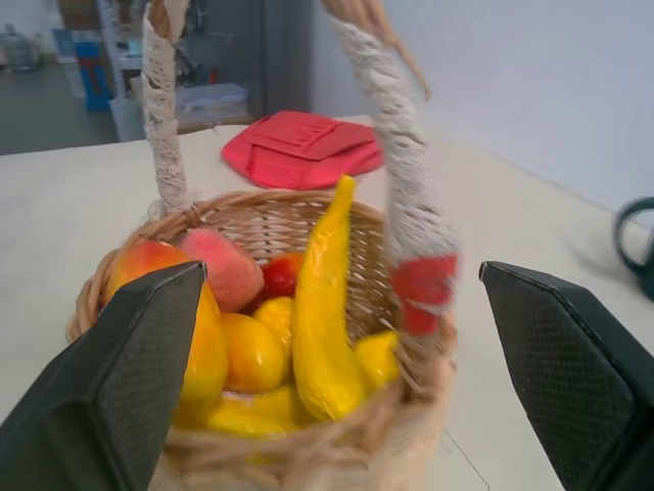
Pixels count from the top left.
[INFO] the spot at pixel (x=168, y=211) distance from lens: 25.1 cm.
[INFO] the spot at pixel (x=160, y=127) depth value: 21.3 cm.
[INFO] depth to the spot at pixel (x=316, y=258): 24.1 cm.
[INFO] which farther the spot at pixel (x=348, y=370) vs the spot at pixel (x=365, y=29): The spot at pixel (x=348, y=370).
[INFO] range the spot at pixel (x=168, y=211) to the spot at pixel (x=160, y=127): 5.7 cm.
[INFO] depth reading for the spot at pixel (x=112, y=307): 7.1 cm.
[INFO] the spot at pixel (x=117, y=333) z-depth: 6.4 cm.
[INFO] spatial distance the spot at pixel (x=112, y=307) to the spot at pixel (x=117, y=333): 0.9 cm.
